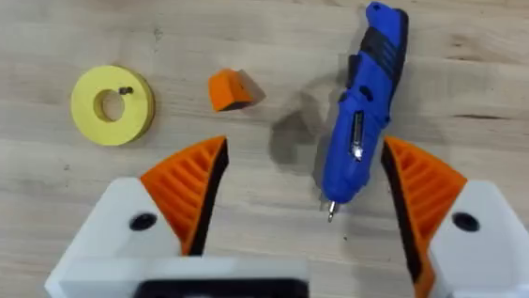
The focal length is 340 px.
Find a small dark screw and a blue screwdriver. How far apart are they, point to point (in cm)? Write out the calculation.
Small dark screw: pixel (125, 90), depth ≈ 37.0 cm
Blue screwdriver: pixel (377, 63), depth ≈ 34.0 cm
Difference in the image plane ≈ 26.6 cm
Depth difference = 37.0 − 34.0 = 3.0 cm
Distance = √(difference in the image plane² + depth difference²) = √(26.6² + 3.0²) = 26.8 cm
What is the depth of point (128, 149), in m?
0.403
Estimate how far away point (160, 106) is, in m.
0.396
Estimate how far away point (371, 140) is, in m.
0.347
